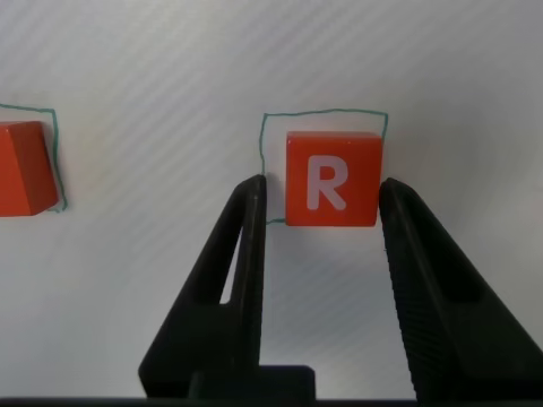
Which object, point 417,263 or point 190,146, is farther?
point 190,146

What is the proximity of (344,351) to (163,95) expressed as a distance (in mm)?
122

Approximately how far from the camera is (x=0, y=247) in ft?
0.465

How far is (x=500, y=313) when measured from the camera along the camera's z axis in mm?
70

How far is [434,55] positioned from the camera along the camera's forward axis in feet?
0.378

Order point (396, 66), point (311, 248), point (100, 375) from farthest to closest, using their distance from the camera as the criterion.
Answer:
1. point (100, 375)
2. point (311, 248)
3. point (396, 66)

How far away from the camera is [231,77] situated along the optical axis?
0.120 metres

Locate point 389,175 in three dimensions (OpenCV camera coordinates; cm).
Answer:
(4.2, -1.0, 12.8)

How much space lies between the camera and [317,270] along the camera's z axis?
0.140 meters

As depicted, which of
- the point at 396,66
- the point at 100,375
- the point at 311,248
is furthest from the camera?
the point at 100,375

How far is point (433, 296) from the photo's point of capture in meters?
0.076

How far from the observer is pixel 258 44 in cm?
11.6

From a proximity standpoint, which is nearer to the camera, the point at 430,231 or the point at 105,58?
the point at 430,231

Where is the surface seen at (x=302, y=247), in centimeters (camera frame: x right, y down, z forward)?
(1.2, 1.6, 13.8)

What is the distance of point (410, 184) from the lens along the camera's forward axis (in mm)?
129

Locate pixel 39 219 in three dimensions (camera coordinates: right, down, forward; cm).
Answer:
(-8.5, 0.6, 13.8)

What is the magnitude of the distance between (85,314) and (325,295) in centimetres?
9.6

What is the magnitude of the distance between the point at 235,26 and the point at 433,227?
3.34 inches

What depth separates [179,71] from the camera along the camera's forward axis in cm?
12.0

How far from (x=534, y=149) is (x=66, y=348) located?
0.197m

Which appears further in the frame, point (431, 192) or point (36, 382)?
point (36, 382)

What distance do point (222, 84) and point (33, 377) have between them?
14.7 cm

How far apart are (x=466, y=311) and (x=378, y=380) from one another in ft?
0.332
